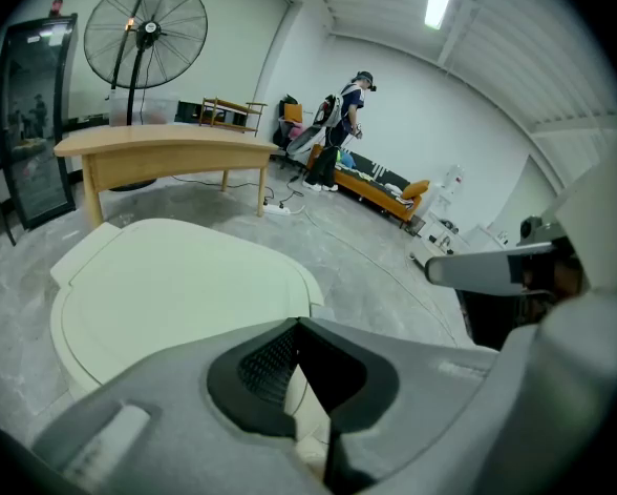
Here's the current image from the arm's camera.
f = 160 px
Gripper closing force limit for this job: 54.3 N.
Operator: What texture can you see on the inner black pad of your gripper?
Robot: The black pad has a fine grid-like, bumpy texture.
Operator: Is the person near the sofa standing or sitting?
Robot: Standing upright
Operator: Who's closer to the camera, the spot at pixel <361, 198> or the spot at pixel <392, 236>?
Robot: the spot at pixel <392, 236>
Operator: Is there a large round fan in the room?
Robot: Yes, a large round fan stands behind the wooden table.
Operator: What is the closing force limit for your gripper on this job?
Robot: The gripper's closing force limit is 54.3 N.
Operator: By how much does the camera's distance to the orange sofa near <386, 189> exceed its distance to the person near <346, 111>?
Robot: 0.69 m
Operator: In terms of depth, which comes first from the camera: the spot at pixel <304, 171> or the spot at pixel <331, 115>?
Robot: the spot at pixel <331, 115>
